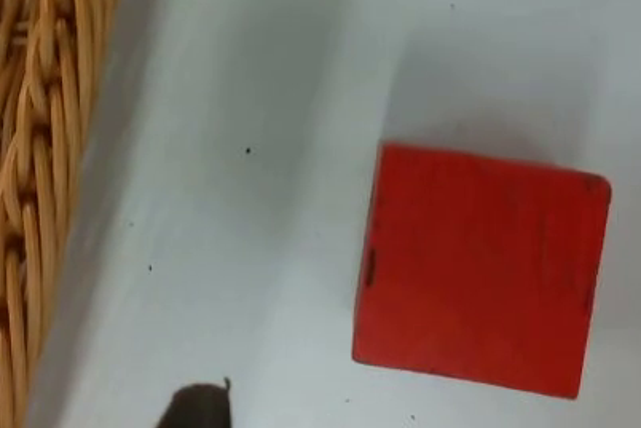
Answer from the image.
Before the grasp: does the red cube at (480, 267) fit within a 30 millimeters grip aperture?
no
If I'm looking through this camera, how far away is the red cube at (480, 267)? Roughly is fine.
The depth is 8 inches.
